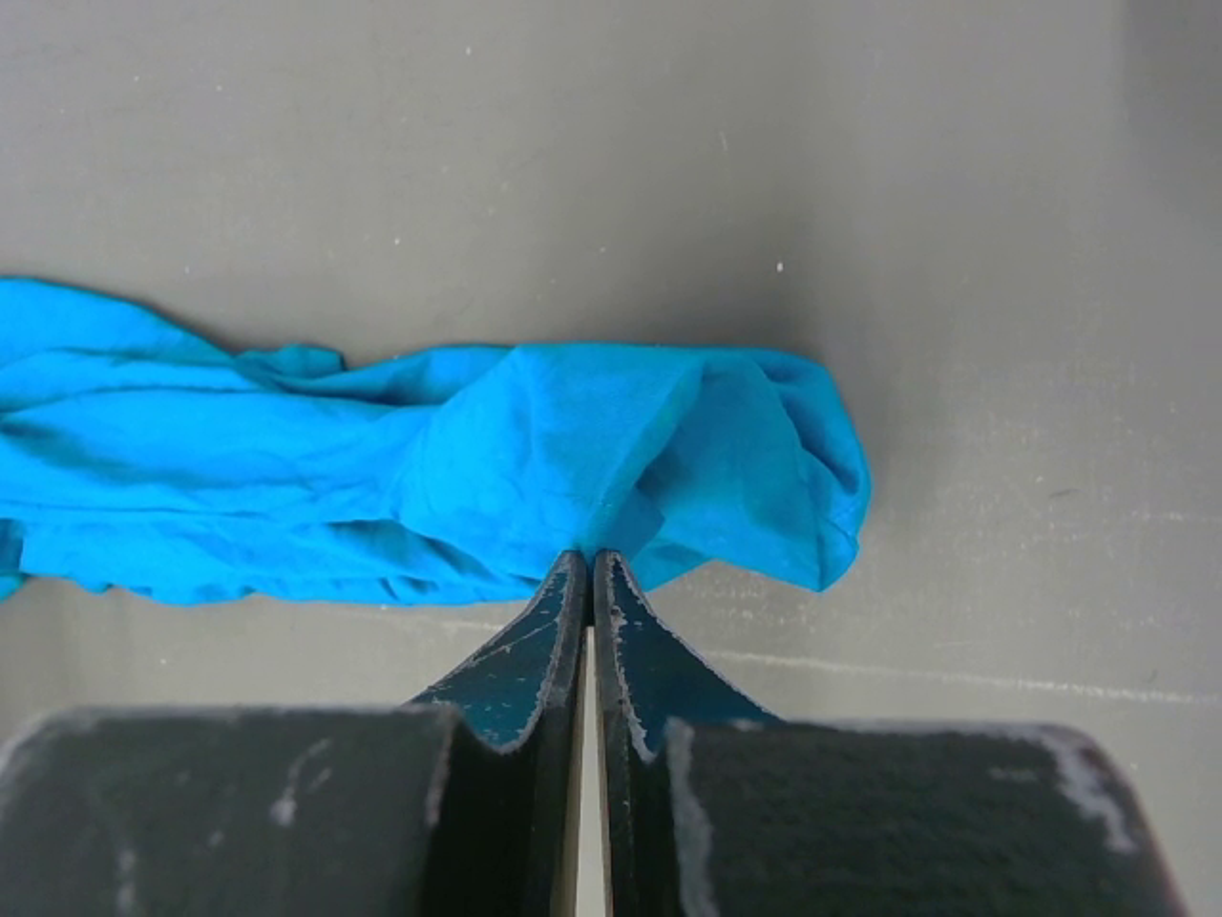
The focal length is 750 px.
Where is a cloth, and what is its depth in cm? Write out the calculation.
Location: (176, 469)
Edges: (425, 602), (436, 350)
Span in the image = √((436 - 425)² + (602 - 350)²) = 252 px
Actual span ≈ 10.4 cm
Depth = focal length × actual span / span in the image = 750 × 10.4 / 252 = 31.0 cm
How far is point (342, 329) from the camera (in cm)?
33.7
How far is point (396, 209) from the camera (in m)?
0.317
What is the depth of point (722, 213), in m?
0.266
